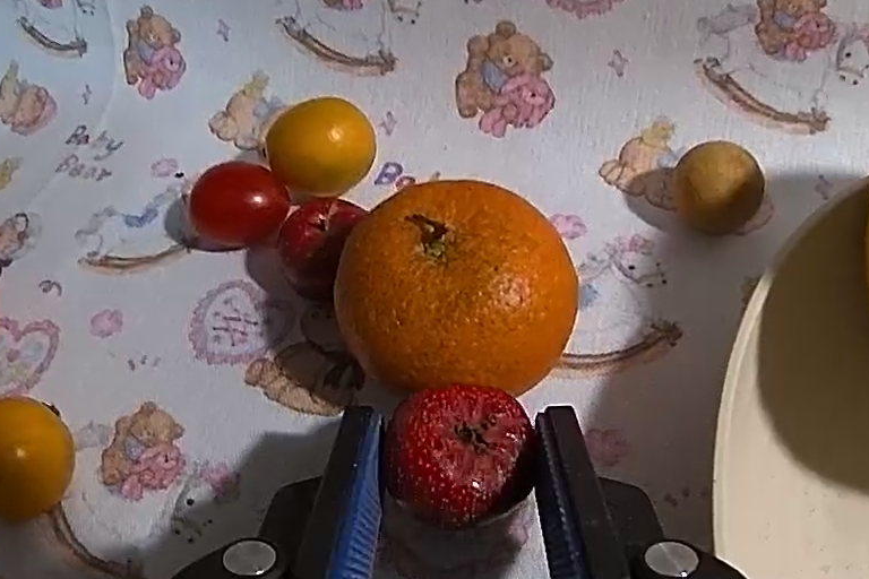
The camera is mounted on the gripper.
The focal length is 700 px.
If this photo were mirrored left-to-right, would the yellow tomato at column 323, row 145 then appear to the left of the orange at column 455, row 283?
No.
Would the claim 'the yellow tomato at column 323, row 145 sits to the left of the orange at column 455, row 283 from the camera's view' be accurate?
Yes.
